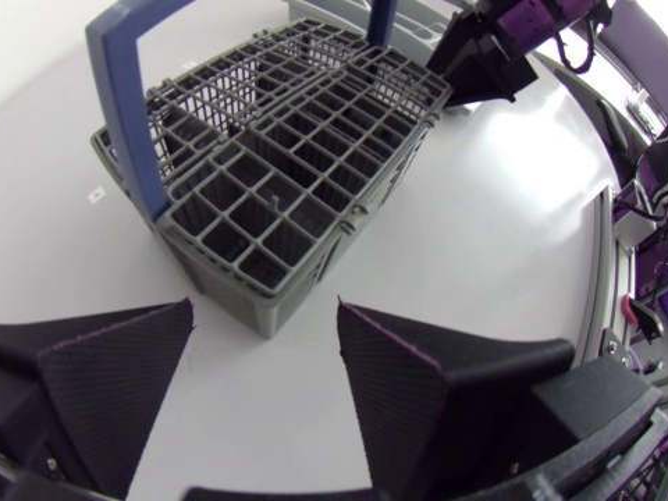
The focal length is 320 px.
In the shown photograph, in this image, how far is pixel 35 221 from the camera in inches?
8.44

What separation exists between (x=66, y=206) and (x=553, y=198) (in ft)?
1.970

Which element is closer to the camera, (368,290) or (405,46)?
(368,290)

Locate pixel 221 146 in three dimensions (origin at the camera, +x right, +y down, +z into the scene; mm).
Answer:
(-56, -53, 147)

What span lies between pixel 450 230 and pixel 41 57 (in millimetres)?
695

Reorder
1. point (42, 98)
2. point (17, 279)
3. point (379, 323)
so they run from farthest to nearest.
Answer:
point (42, 98) > point (17, 279) > point (379, 323)

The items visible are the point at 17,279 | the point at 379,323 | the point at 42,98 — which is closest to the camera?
the point at 379,323

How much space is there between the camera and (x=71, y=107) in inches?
11.20

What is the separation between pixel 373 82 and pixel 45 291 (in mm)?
330

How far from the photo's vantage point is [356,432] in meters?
0.209

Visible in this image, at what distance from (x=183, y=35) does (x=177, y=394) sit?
0.517m

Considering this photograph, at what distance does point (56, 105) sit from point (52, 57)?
17.5 cm

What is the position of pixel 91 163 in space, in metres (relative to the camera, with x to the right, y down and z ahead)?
(-0.259, -0.092, 0.256)

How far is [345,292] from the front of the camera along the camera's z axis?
0.254 meters

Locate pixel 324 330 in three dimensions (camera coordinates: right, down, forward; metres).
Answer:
(-0.006, 0.062, 0.238)

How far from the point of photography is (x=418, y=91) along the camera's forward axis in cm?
20.3

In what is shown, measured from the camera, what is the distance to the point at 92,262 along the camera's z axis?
0.711 ft

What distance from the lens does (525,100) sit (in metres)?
0.479

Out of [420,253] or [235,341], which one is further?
[420,253]

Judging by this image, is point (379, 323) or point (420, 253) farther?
point (420, 253)

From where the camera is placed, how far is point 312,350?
230 millimetres

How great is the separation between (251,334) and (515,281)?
0.264 meters

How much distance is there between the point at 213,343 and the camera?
216mm
